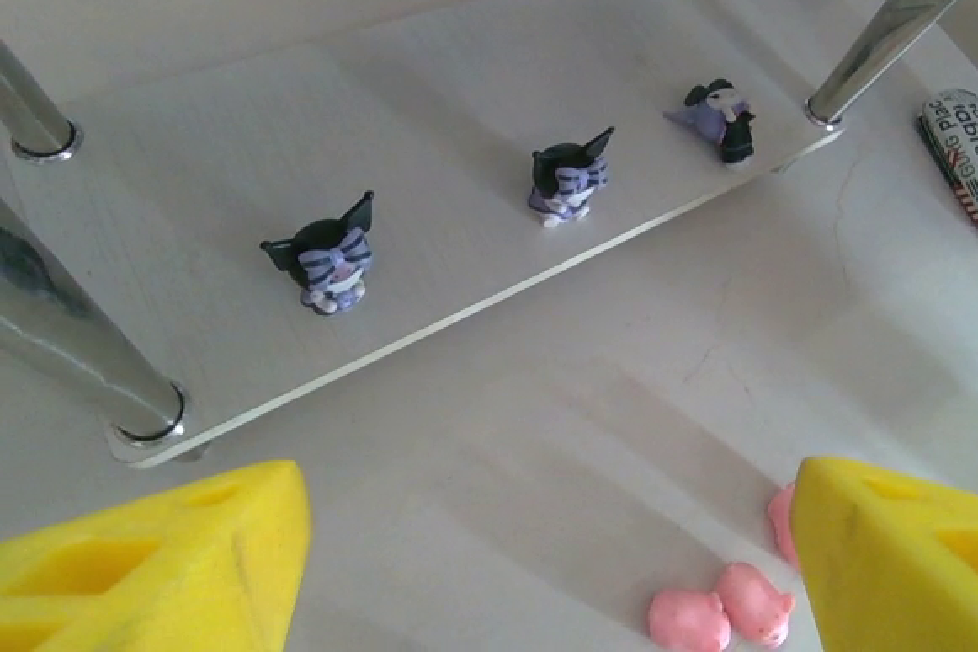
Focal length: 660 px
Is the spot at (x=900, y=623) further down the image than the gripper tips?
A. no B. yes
B. yes
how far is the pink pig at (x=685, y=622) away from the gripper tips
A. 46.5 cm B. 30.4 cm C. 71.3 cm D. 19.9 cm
B. 30.4 cm
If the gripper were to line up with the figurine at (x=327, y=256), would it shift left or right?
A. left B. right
A. left
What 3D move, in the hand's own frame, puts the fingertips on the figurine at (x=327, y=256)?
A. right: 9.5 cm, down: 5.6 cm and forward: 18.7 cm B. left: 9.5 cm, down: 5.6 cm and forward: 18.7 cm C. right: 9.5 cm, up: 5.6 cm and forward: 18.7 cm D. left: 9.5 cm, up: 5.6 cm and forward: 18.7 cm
B. left: 9.5 cm, down: 5.6 cm and forward: 18.7 cm
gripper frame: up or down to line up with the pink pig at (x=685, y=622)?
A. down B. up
A. down
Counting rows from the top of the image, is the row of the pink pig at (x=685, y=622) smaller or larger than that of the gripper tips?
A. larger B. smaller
A. larger
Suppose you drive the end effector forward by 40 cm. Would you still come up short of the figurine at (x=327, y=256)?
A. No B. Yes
A. No
